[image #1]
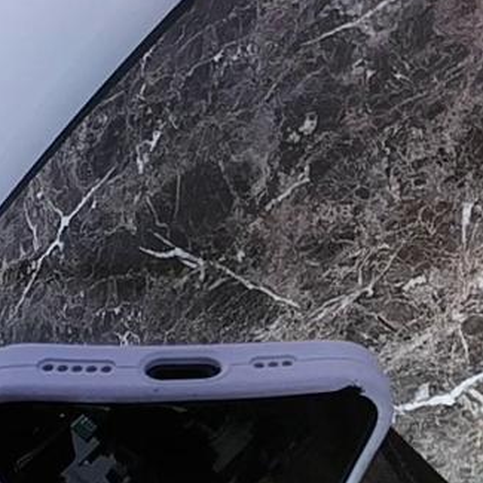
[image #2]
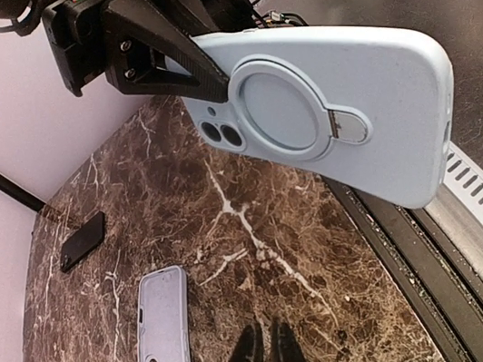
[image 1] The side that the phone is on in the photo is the left.
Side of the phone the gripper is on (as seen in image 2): left
